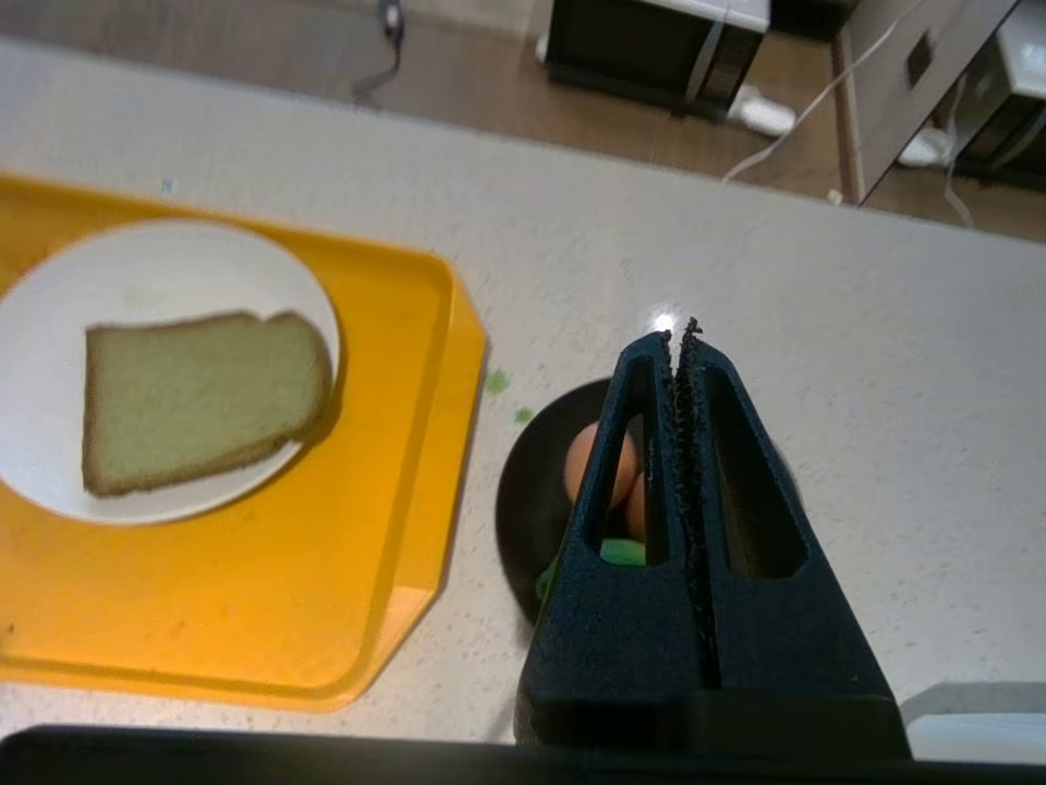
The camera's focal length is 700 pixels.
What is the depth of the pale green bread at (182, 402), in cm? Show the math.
Real size ≈ 13.5 cm
Opposite edges: (84, 413), (330, 388)
Size in pixels = √((330 − 84)² + (413 − 388)²) = 247 px
Distance from the camera = focal length × real size ÷ size in pixels = 700 × 13.5 ÷ 247 = 38.3 cm
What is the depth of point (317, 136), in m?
0.530
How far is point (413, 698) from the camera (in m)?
0.394
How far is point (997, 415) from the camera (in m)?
0.553
